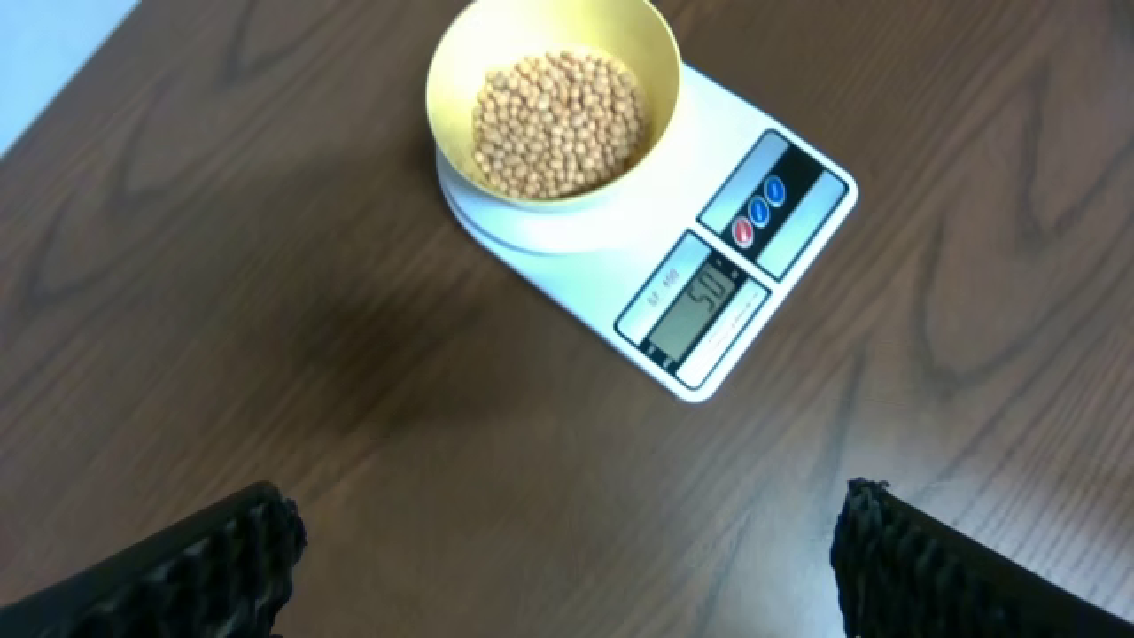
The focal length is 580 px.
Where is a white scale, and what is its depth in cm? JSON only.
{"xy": [675, 264], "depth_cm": 30.3}
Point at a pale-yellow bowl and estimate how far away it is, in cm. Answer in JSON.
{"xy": [505, 29], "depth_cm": 29.2}
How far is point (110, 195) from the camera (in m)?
0.378
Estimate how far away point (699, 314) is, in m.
0.299
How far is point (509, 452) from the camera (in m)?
0.312
